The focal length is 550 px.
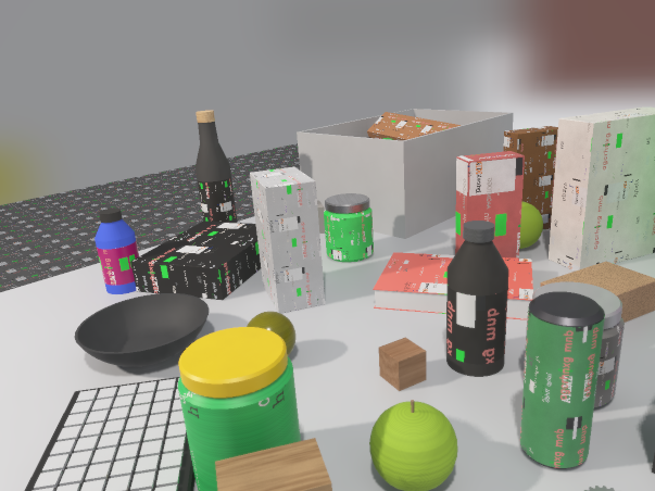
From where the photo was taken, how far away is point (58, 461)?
0.462m

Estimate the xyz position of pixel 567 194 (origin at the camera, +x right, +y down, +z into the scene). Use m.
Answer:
(0.340, -0.071, 0.770)

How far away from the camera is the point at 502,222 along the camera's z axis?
2.592 feet

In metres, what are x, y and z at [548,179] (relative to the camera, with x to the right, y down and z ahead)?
(0.375, -0.112, 0.927)

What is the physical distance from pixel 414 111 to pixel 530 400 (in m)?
1.004

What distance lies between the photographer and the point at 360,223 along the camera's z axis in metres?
0.854

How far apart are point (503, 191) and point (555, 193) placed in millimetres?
84

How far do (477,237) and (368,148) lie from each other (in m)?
0.474

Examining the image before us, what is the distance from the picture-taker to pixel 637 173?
0.762m

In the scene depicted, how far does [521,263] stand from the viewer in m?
0.754

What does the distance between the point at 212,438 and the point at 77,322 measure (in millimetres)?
435

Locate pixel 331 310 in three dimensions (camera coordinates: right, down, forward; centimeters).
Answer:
(0.6, 8.5, 72.4)

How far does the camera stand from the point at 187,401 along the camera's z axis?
0.392 meters

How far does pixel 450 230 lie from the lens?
988 millimetres

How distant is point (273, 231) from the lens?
2.252 ft

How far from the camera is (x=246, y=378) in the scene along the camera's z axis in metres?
0.380
